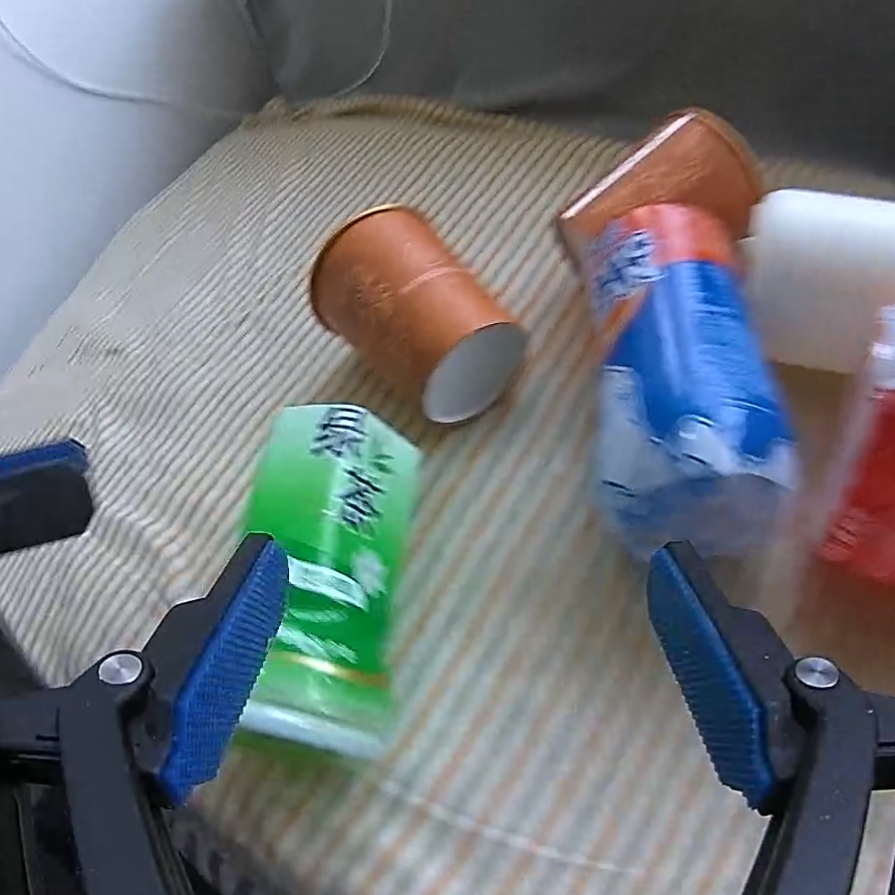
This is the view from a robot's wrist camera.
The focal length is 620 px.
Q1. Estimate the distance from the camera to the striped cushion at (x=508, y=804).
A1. The striped cushion at (x=508, y=804) sits about 6.2 inches away.

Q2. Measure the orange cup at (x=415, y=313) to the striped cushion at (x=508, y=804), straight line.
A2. Somewhere around 6.9 inches.

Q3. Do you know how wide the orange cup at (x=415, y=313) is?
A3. About 2.2 inches.

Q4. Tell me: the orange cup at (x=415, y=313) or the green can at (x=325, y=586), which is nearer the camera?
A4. The nearer one is the green can.

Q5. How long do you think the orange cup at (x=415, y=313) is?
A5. About 4.0 inches.

